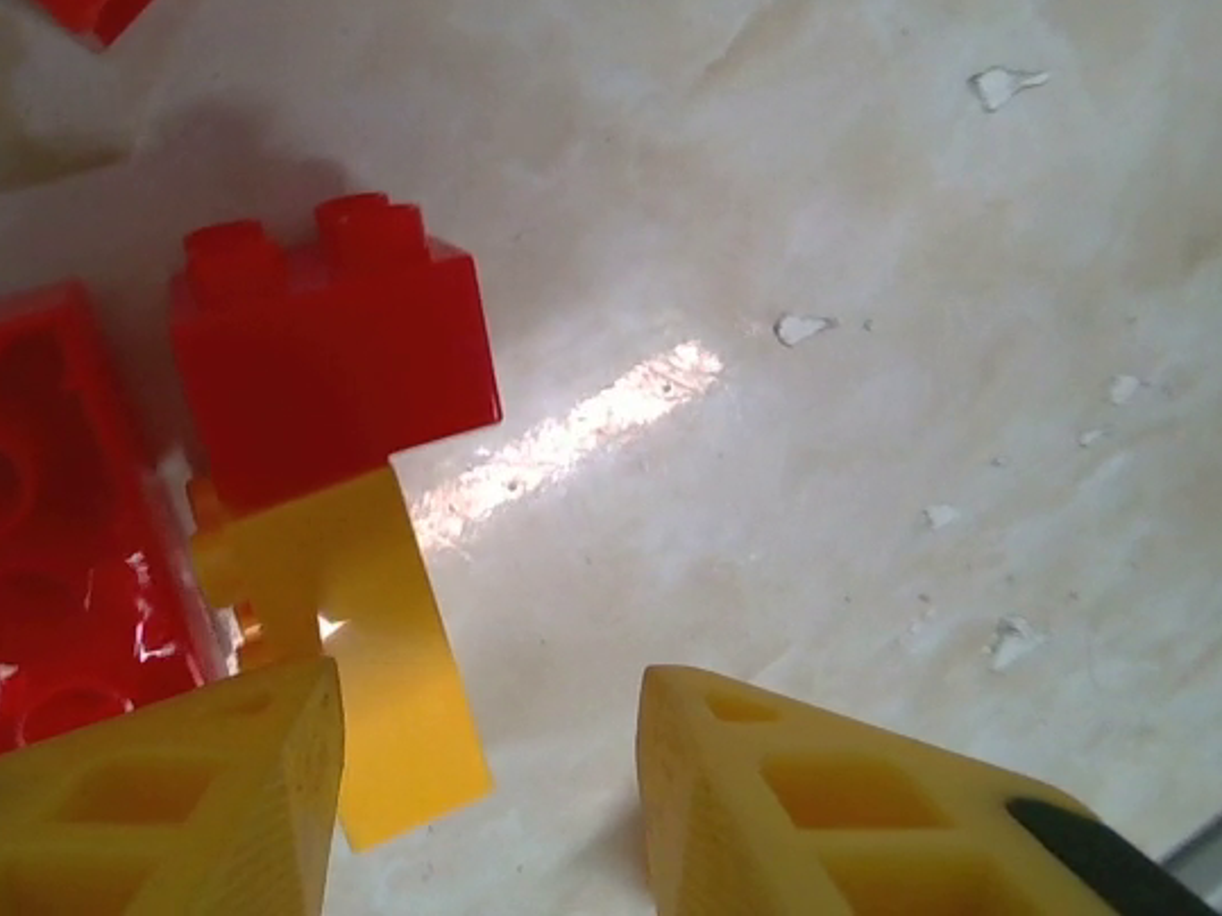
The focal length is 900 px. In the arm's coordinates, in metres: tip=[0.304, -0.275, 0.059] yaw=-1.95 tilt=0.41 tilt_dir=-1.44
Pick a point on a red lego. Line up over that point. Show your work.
Red lego: at (332, 354)
Going straight down, the gripper lands at: (455, 644)
Gap right in the image ~ -0.013 m
Gap up in the image ~ 0.037 m
Image right, in the arm's axes = (cos(yaw), sin(yaw)) = (cos(-1.95), sin(-1.95)) = (-0.370, -0.929)
Image up, in the arm's axes = (-sin(yaw), cos(yaw)) = (0.929, -0.370)
Move = gap right * image right + gap up * image up = -0.013 * (-0.370, -0.929) + 0.037 * (0.929, -0.370) = (0.039, -0.002) m
Target = tip + move = (0.304, -0.275) + (0.039, -0.002) = (0.343, -0.277) m
Distance to move = sqrt(0.039**2 + (-0.002)**2) = 0.039 m
Lined up before the move (within 0.02 m)? 0.039 >= 0.02, so no
